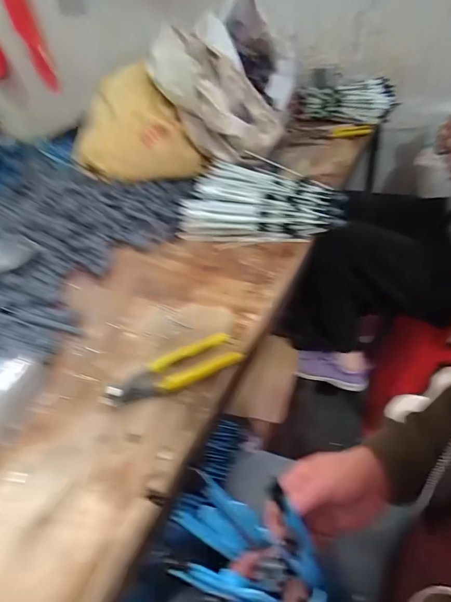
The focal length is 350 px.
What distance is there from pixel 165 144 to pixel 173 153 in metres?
0.03

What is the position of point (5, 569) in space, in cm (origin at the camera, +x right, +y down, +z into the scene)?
(-18.9, 23.1, 30.2)

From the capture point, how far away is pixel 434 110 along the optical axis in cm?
125.3

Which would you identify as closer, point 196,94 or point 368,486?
point 368,486

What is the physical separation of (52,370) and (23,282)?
23.0 cm

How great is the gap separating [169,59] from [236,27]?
0.49m

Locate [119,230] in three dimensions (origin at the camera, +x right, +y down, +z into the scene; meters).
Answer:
(-0.225, -0.150, 0.749)

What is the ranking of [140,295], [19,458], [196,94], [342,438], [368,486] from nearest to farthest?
1. [368,486]
2. [19,458]
3. [140,295]
4. [196,94]
5. [342,438]

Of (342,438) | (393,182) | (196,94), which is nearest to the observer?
(196,94)

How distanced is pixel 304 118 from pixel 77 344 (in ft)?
3.58

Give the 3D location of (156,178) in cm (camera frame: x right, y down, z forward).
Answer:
(-17.2, -30.6, 88.0)

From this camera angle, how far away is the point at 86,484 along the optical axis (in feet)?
1.16

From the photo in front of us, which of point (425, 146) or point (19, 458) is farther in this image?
point (425, 146)

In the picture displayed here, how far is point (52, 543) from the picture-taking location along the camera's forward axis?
0.32m

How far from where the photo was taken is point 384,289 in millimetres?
994

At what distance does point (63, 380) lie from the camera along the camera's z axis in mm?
459

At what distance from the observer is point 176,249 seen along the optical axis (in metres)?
0.69

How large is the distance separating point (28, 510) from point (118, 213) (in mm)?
594

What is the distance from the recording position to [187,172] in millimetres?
856

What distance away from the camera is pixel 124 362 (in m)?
0.48

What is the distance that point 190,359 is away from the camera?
1.486ft

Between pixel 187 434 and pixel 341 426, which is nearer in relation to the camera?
pixel 187 434

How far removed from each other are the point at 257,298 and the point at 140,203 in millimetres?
441
